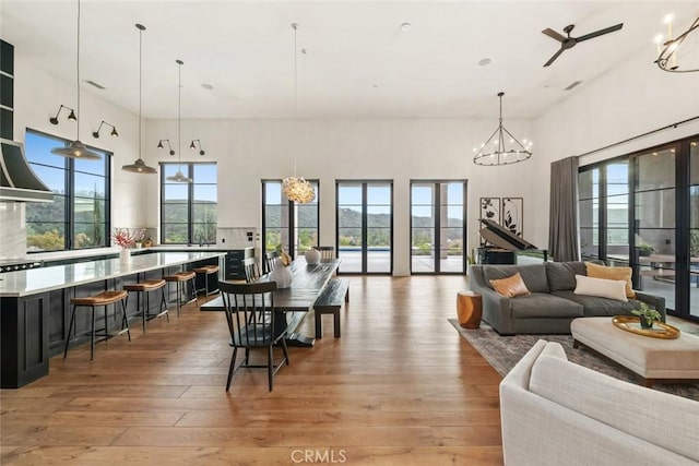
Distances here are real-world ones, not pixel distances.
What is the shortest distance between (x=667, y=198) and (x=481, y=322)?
3.56 m

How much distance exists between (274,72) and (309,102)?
1368mm

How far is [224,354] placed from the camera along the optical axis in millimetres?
3139

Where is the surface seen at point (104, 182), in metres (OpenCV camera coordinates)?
(-5.55, -1.14, 6.54)

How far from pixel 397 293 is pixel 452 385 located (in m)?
3.41

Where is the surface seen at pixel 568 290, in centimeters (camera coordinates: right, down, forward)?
(306, 81, 404)

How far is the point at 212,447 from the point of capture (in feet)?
5.97

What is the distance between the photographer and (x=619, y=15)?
3.84 m

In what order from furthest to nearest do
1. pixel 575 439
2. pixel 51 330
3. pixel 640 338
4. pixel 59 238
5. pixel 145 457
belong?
pixel 59 238
pixel 51 330
pixel 640 338
pixel 145 457
pixel 575 439

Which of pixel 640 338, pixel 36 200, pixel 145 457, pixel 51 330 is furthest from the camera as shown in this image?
pixel 36 200

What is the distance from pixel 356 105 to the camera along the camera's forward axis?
682 centimetres

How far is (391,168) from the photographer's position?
777cm

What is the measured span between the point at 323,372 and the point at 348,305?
2300 mm

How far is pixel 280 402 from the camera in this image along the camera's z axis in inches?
89.1

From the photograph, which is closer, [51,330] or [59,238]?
[51,330]

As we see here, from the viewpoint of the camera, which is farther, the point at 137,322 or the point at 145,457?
the point at 137,322

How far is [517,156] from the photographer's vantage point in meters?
7.70

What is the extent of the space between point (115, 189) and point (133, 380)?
592 cm

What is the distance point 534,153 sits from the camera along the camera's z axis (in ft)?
25.2

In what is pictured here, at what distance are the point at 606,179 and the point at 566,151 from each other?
3.94 feet

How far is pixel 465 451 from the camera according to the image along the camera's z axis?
1.78 meters

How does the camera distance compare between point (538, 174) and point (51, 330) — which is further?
point (538, 174)

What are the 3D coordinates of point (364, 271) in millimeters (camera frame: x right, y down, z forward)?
(408, 1058, 7988)
